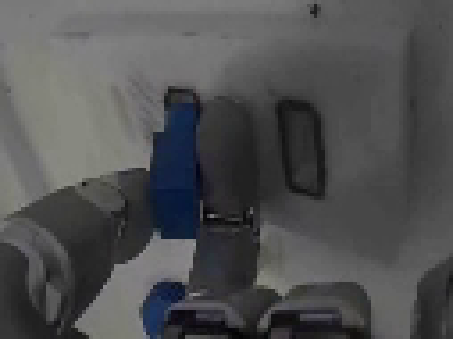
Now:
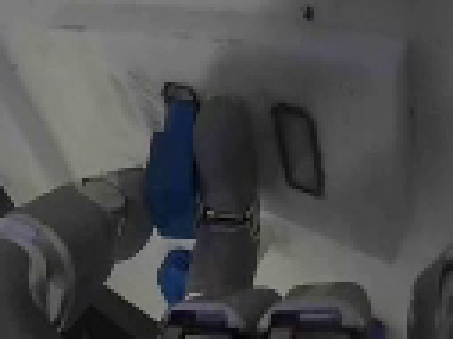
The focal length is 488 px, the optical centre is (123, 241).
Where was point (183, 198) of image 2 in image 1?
[187, 196]
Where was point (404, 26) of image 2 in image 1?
[407, 19]
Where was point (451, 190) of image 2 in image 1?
[449, 187]
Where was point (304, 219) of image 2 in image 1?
[303, 226]
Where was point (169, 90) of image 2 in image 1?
[171, 96]
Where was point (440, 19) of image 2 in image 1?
[441, 10]
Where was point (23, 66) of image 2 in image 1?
[16, 87]
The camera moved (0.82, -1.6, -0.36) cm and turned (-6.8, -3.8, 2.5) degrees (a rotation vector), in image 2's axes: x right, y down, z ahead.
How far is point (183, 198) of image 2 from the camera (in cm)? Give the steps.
In image 1: (187, 196)
Lens distortion: too large to triangulate
Estimated depth ≈ 12.5 cm
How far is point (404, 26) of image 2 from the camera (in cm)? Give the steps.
In image 1: (407, 19)
Lens distortion: too large to triangulate
Estimated depth ≈ 8.1 cm
